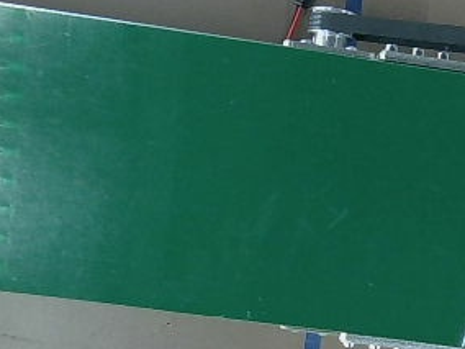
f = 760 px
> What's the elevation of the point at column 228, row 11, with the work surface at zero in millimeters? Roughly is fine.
0
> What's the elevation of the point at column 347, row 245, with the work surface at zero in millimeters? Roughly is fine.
69
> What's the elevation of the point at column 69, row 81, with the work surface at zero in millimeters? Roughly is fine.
68
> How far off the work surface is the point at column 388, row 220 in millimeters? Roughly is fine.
69
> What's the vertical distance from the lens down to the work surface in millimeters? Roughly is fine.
478
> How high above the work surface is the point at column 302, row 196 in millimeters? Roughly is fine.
69
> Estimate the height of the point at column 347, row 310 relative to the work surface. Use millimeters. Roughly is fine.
69
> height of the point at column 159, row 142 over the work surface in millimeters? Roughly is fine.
68
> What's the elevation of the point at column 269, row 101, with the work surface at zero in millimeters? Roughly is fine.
69
